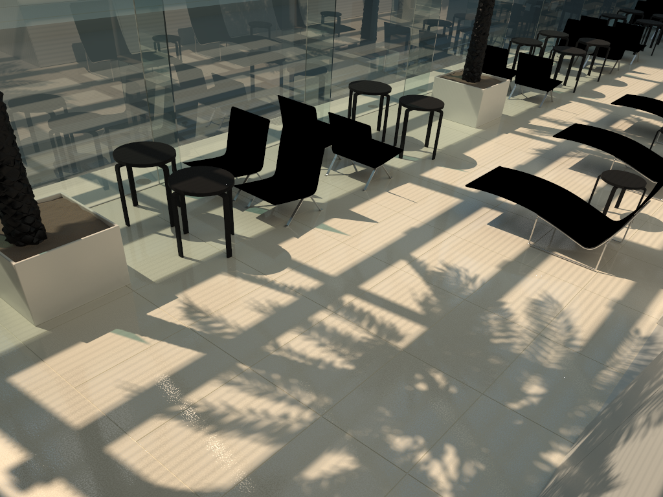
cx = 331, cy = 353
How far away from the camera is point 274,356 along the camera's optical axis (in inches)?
195

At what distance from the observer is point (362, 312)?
556 centimetres

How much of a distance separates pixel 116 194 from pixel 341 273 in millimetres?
3168

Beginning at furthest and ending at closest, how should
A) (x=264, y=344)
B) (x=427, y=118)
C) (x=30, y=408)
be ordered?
(x=427, y=118), (x=264, y=344), (x=30, y=408)

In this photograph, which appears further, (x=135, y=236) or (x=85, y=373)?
(x=135, y=236)

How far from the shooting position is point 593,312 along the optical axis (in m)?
5.81

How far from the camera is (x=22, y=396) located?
4420 mm

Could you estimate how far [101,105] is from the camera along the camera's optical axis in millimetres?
6387

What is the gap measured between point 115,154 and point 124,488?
4044mm

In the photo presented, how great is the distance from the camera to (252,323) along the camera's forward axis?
5315 mm

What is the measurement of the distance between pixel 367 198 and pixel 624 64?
37.5ft

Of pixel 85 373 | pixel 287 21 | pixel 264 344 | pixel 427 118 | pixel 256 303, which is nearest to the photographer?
pixel 85 373

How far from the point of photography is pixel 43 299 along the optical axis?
501cm

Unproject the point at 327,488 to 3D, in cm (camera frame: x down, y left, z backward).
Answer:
(94, 2, -394)

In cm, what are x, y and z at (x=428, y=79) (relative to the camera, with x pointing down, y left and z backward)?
(-504, -179, -1037)

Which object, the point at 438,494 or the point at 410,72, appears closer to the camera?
the point at 438,494

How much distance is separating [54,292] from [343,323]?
263 centimetres

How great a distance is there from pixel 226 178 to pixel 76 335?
2235mm

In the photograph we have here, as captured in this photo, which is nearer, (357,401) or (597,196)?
(357,401)

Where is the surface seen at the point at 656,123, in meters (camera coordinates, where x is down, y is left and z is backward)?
(-4.45, -6.28, -10.91)

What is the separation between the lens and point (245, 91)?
787cm

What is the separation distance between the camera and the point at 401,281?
6034mm

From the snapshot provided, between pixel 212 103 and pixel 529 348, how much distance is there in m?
5.28
